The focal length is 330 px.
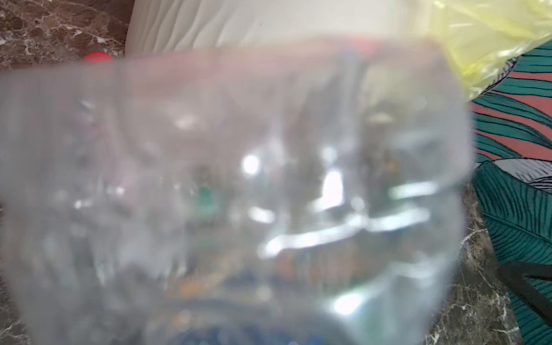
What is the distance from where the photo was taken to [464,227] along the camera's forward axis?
0.66 meters

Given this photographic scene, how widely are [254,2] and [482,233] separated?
2.228 ft

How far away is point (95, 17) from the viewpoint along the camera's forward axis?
331 millimetres

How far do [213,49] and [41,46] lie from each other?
0.20 m

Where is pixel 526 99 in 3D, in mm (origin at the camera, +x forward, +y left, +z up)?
(713, -487, 137)

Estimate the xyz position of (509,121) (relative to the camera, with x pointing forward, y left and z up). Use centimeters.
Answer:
(73.5, -47.0, 10.0)

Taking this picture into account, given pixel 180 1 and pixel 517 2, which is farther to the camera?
pixel 180 1

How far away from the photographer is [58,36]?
0.30m

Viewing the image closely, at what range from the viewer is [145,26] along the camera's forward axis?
0.26 metres

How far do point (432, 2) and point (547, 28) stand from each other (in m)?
0.05

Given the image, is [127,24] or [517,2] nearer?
[517,2]

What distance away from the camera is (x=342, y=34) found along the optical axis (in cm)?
16.9

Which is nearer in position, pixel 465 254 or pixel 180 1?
pixel 180 1

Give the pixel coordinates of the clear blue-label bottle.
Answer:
[221, 231]

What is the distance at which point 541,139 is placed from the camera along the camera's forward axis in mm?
696

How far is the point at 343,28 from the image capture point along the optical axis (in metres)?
0.17

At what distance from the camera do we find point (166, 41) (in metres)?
0.24

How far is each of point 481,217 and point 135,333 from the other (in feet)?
2.23
